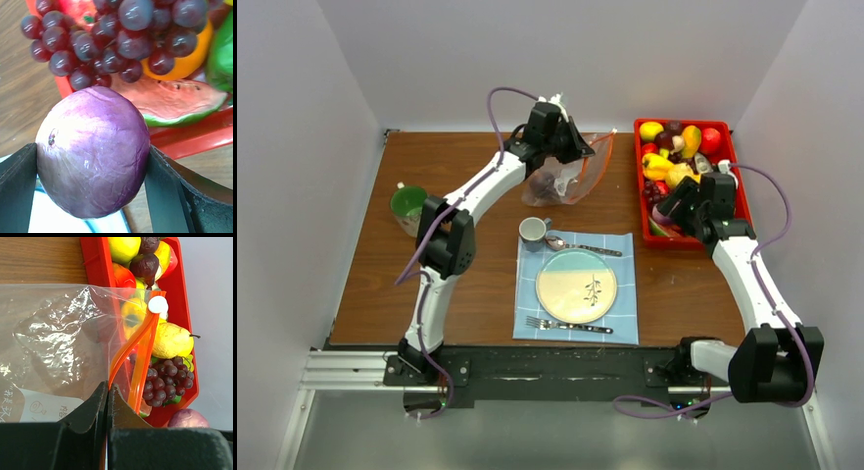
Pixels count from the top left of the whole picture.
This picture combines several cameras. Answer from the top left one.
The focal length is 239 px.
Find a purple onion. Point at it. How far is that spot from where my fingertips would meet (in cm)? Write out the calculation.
Where the fingertips would meet: at (91, 148), depth ~ 14.9 cm
Purple onion: at (93, 130), depth ~ 12.0 cm
Ahead = object depth - fingertip depth = 12.0 - 14.9 = -2.9 cm
Right of the fingertips ~ 0.2 cm
Down from the fingertips ~ -1.2 cm
Straight-line distance = sqrt(ahead**2 + right**2 + down**2) = sqrt((-2.9)**2 + 0.2**2 + (-1.2)**2) = 3.1 cm
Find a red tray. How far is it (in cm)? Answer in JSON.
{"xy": [209, 133], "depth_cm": 18.5}
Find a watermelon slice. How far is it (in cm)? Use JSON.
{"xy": [175, 99], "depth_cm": 23.6}
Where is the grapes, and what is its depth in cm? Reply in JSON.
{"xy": [128, 25], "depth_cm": 14.8}
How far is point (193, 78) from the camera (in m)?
0.243
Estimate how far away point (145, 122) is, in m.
0.136
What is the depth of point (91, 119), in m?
0.122
